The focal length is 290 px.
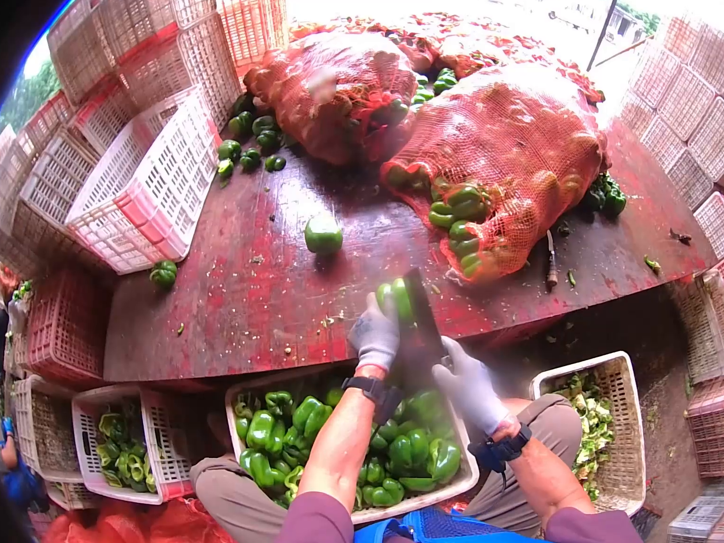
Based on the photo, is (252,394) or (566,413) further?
(252,394)

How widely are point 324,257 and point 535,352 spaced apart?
780mm

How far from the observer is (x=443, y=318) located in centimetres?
56.6

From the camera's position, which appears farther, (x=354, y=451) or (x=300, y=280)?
(x=300, y=280)

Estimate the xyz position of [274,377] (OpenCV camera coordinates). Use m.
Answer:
(-0.201, 0.230, 0.601)

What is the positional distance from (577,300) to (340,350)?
0.561 meters

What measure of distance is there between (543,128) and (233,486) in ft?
3.317

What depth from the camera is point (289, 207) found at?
745 mm

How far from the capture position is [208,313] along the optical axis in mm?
620

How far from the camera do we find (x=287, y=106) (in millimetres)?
727

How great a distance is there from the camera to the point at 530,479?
26.7cm

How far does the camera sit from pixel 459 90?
2.156ft

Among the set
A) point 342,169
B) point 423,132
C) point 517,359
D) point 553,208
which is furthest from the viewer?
point 517,359

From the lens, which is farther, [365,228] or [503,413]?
[365,228]

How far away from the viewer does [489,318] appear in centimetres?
55.3

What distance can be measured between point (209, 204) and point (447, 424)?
0.877 m

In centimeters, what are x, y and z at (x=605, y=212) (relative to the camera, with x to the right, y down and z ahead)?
(78.5, -21.9, 69.5)

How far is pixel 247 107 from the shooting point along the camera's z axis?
39.19 inches

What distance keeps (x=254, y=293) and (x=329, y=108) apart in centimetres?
46.1

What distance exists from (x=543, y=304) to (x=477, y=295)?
0.163 meters

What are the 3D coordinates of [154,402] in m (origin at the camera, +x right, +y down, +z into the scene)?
(-0.626, 0.356, 0.627)

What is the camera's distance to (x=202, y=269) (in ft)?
2.206

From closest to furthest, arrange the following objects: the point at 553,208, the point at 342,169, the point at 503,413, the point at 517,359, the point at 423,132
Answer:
the point at 503,413
the point at 553,208
the point at 423,132
the point at 342,169
the point at 517,359
